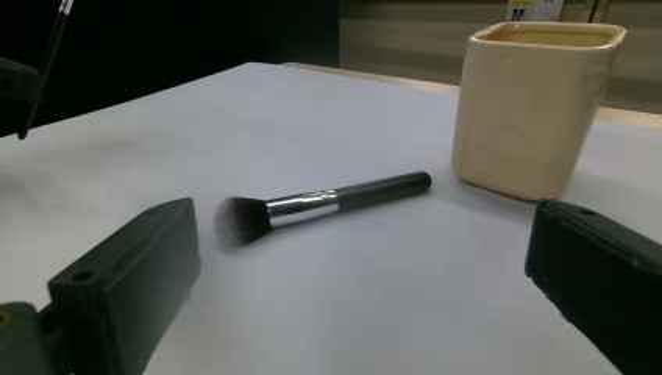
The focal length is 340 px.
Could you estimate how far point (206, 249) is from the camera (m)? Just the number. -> 0.23
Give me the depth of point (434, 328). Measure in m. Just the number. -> 0.17
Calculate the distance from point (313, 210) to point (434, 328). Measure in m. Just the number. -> 0.11
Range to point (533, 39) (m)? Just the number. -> 0.26
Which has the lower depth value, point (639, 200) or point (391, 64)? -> point (639, 200)
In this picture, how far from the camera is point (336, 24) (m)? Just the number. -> 1.40
